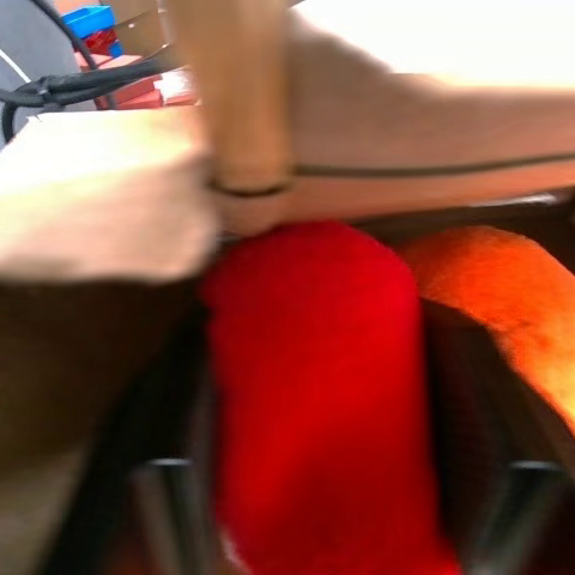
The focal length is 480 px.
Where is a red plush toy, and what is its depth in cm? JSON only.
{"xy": [325, 488], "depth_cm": 6.8}
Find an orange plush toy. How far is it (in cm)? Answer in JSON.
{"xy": [512, 274], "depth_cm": 11.0}
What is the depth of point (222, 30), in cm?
6.9
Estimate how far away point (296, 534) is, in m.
0.07
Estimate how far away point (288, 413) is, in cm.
7.1
